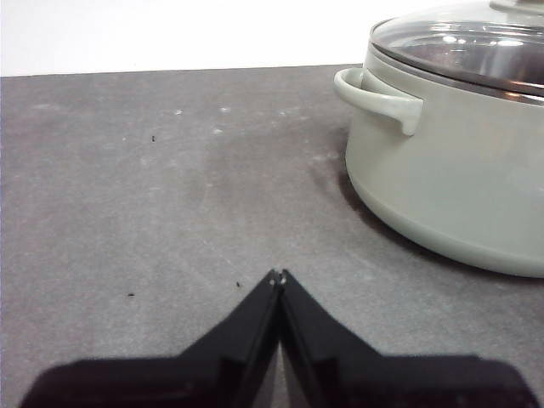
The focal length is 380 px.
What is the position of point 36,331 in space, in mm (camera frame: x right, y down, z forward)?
(-150, 79, 240)

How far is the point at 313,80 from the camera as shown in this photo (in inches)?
26.06

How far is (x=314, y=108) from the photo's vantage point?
55.6 cm

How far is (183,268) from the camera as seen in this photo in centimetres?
28.7

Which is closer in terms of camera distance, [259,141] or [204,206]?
[204,206]

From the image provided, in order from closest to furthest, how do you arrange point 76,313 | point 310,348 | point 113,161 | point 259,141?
1. point 310,348
2. point 76,313
3. point 113,161
4. point 259,141

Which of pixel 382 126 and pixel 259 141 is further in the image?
pixel 259 141

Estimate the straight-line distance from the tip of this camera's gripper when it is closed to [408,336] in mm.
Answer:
149

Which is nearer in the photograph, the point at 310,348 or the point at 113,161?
the point at 310,348

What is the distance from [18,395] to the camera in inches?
8.17

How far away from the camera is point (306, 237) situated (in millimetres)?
320

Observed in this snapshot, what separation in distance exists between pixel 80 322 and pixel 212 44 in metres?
0.568

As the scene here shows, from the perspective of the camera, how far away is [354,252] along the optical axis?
0.306 metres

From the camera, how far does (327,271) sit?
289 millimetres

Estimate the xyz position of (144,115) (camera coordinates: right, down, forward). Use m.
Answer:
(-0.179, -0.120, 0.520)

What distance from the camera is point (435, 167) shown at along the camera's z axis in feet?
0.816

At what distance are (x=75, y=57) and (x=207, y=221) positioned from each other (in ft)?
1.639

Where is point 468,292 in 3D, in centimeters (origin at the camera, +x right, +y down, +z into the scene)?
(13.5, 6.2, 27.4)

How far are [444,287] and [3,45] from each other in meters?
0.731

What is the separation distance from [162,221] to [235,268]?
0.284ft

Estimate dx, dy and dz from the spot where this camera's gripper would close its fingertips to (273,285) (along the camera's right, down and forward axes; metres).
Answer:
(-0.001, -0.003, -0.017)

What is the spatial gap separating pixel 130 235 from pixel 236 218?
8.8cm

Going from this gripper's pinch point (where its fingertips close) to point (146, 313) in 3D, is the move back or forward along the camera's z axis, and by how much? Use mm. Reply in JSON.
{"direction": "forward", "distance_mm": 121}

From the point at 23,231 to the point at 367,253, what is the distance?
0.916 feet

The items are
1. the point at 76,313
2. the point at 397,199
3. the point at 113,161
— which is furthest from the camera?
the point at 113,161

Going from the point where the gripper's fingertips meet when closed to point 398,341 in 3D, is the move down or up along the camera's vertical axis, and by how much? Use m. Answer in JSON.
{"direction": "down", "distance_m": 0.058}

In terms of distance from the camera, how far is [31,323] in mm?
246
